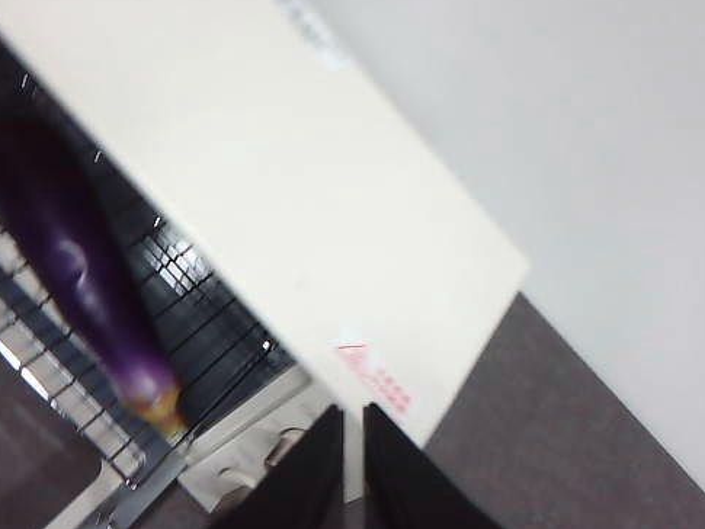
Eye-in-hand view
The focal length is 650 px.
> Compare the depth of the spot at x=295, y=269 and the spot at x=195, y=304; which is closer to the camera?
The spot at x=295, y=269
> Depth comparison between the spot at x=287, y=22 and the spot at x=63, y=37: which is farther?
The spot at x=287, y=22
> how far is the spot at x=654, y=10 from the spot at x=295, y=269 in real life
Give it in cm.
46 cm
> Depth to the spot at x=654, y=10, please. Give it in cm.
59 cm
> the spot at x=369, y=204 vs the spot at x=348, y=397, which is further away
The spot at x=369, y=204
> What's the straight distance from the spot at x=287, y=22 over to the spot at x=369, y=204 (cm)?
14 cm
